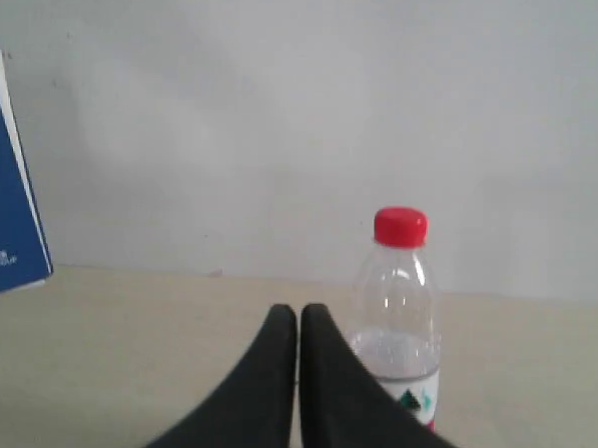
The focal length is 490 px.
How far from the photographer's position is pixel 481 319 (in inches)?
24.80

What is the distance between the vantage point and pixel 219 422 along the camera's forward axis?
7.0 centimetres

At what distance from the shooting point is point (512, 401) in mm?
480

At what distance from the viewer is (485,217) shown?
635 mm

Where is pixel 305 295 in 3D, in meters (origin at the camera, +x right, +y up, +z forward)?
(0.008, -0.100, 0.690)

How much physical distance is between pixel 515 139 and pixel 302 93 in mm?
264

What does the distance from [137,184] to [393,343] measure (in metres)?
0.498

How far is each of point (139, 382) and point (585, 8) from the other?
2.008ft

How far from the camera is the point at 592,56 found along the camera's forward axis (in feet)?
1.779

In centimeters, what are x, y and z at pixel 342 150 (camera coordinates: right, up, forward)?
(5.6, 9.5, 63.2)

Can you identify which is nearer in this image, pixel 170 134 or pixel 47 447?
pixel 47 447

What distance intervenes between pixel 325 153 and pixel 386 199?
10.1 cm

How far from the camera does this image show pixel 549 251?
640 mm

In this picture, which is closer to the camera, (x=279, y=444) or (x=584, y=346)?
(x=279, y=444)

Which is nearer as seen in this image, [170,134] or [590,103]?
[590,103]

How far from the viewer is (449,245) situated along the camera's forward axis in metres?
0.659

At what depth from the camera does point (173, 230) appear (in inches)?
28.47
